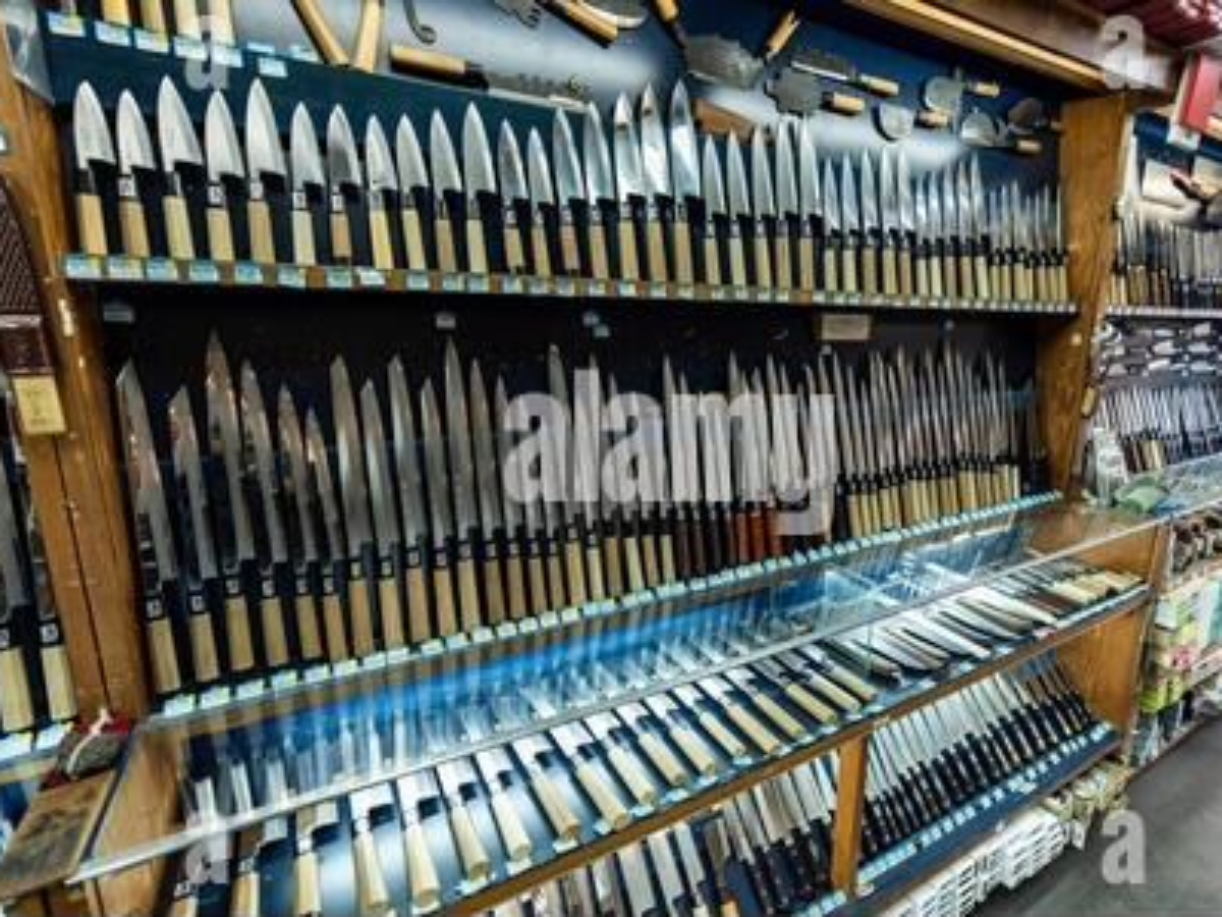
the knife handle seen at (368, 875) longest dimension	11.2 centimeters
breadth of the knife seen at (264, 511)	4.1 centimeters
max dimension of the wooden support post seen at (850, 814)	28.7 centimeters
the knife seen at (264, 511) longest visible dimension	46.0 centimeters
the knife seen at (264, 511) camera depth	104.7 centimeters
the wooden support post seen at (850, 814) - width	4.6 centimeters
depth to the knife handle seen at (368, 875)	91.4 centimeters
